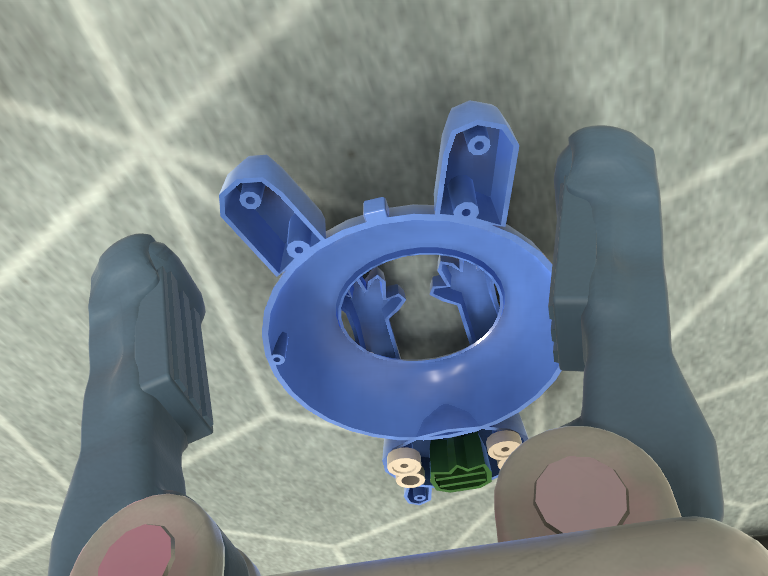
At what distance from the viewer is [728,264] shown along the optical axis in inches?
7.17

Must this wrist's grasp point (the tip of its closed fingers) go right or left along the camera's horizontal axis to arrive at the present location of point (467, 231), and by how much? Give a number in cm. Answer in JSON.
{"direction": "right", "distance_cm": 2.5}

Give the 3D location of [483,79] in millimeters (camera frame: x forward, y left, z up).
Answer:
(141, -23, 48)

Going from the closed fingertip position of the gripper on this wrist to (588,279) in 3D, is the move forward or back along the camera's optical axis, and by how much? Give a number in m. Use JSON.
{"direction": "back", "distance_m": 0.036}

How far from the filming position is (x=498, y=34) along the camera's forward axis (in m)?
0.134

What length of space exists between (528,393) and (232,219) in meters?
0.097

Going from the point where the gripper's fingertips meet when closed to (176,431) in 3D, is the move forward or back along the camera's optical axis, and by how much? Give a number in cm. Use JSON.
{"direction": "back", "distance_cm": 2.4}

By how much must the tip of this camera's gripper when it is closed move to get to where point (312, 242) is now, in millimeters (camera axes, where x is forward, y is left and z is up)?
(13, 12, -2)

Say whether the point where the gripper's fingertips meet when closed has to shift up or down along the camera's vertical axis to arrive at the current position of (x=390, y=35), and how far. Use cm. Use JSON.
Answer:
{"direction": "up", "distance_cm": 4.2}

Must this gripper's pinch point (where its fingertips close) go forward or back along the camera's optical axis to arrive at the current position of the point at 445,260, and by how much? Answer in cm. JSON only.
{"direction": "forward", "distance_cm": 4.9}

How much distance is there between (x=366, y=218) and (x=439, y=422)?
0.268ft

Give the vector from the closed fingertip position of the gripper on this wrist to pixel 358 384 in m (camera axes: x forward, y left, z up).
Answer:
(0.067, 0.004, -0.042)

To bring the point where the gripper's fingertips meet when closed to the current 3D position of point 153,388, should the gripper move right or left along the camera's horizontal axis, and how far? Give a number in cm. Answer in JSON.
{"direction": "left", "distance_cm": 3.1}

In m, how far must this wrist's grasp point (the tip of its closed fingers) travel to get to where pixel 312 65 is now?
0.042

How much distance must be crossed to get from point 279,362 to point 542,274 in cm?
7.1

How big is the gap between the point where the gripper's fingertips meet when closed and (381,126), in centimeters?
3.7

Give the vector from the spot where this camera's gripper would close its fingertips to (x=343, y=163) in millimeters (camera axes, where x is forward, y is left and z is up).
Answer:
(33, 6, 19)

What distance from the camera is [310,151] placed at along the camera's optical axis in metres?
0.152

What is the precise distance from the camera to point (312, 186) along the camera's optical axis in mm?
159

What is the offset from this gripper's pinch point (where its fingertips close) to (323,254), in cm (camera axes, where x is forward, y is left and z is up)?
(3.3, 1.2, -0.4)
